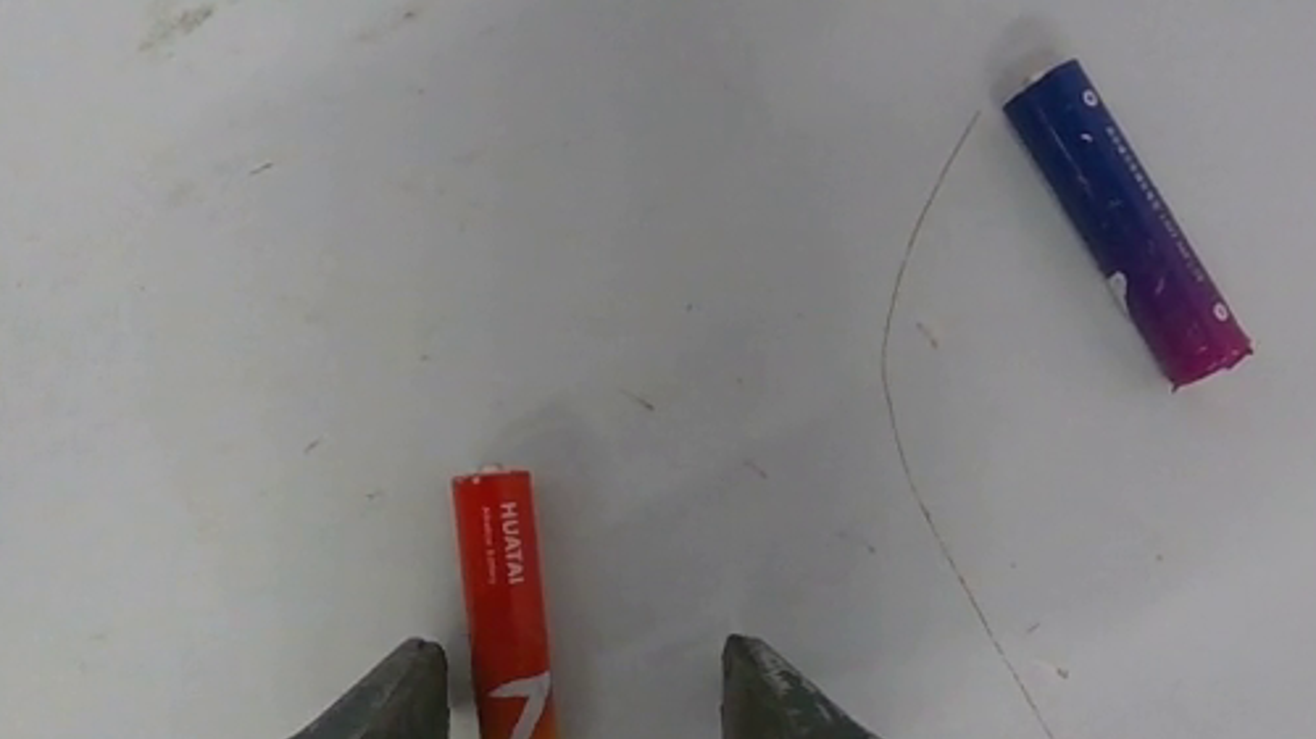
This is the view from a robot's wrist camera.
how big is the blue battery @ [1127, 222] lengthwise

I'd say 43 millimetres.

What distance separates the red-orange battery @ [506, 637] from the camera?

147 millimetres from the camera.

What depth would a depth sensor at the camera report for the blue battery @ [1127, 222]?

Roughly 142 millimetres.

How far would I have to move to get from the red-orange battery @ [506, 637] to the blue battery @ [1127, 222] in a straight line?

Approximately 95 millimetres.

